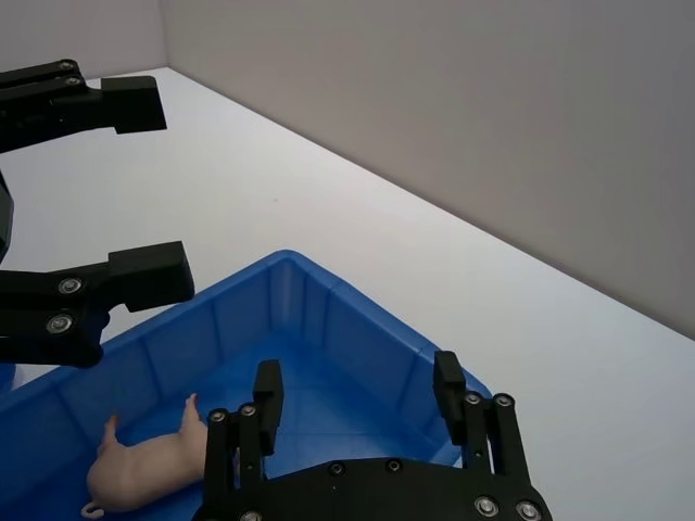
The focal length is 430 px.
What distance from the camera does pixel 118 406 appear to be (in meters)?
0.254

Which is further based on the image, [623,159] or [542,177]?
[542,177]

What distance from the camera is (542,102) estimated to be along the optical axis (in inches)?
15.21

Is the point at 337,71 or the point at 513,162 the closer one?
the point at 513,162

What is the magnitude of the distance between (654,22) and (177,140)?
0.512 metres

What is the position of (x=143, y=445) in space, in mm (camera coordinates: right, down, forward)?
(-112, 103, 237)

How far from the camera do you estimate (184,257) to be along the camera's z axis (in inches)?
4.52

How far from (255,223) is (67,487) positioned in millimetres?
275

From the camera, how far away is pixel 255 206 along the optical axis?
0.469 meters

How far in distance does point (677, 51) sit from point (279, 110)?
18.20 inches

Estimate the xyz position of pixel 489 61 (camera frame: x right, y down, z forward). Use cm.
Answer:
(13.6, -18.8, 40.0)

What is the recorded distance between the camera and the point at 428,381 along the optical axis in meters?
0.258

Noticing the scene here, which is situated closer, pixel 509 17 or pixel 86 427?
pixel 86 427

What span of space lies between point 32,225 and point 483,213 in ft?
1.514

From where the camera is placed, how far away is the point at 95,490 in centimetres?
22.1

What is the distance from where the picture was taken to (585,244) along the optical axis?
41.5cm

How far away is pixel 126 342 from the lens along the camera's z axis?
0.238 meters

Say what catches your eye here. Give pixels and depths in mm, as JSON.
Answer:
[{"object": "box", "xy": [326, 315], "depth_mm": 303}]
